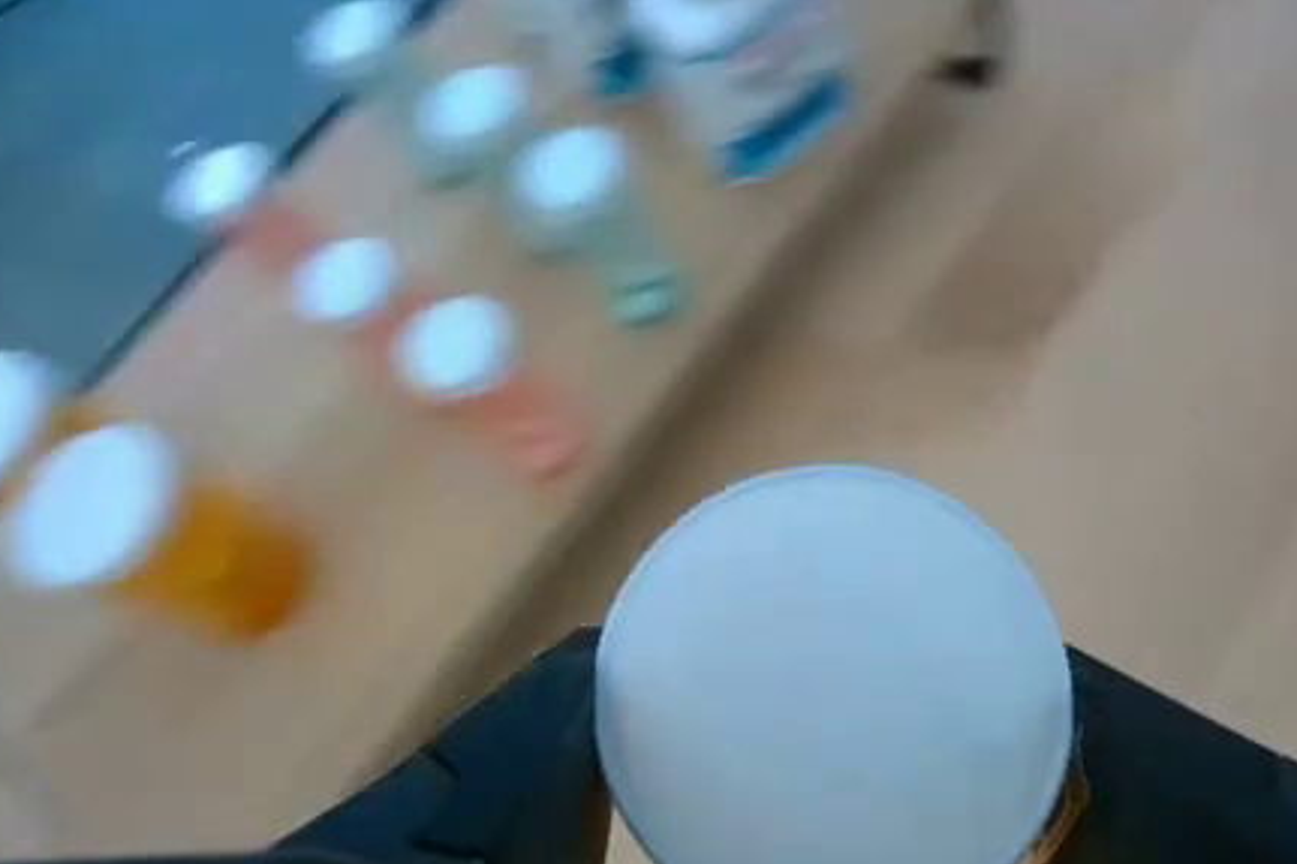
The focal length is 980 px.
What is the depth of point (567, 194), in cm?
25.9
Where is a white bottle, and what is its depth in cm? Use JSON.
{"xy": [741, 31], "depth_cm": 27.5}
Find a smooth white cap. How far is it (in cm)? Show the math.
Location: (94, 513)
Endpoints: (21, 581), (164, 439)
Size in pixels = √((164 - 21)² + (581 - 439)²) = 202 px
True size ≈ 4.9 cm
Depth = focal length · true size / size in pixels = 980 · 4.9 / 202 = 23.8 cm
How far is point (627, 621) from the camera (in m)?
0.09
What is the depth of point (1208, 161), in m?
0.34
